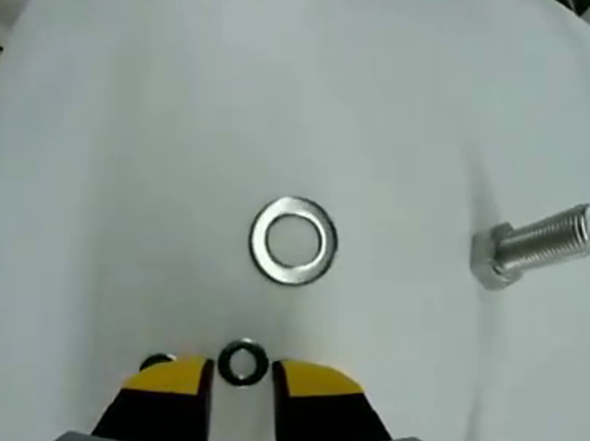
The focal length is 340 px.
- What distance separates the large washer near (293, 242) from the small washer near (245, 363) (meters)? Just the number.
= 0.051
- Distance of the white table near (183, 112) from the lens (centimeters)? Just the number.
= 14.0
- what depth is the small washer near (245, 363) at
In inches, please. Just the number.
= 4.7
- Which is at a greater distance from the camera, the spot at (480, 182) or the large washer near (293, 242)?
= spot at (480, 182)
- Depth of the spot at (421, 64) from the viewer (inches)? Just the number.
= 6.9
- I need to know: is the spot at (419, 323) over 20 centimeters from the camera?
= No
